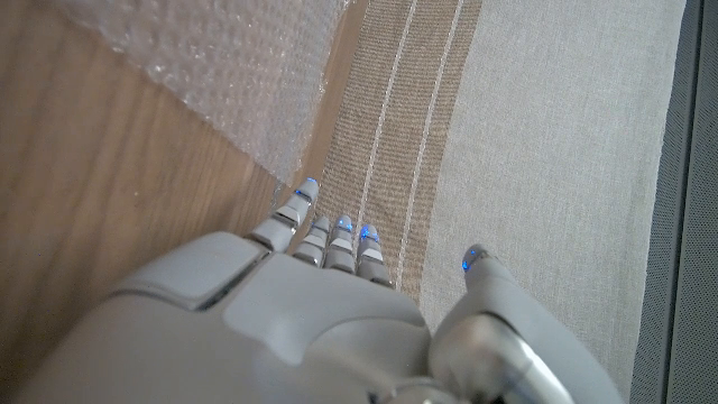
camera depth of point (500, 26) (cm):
62.8
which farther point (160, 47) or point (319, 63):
point (319, 63)
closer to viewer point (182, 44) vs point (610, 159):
point (182, 44)
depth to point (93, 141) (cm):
8.1
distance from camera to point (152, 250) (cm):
11.8
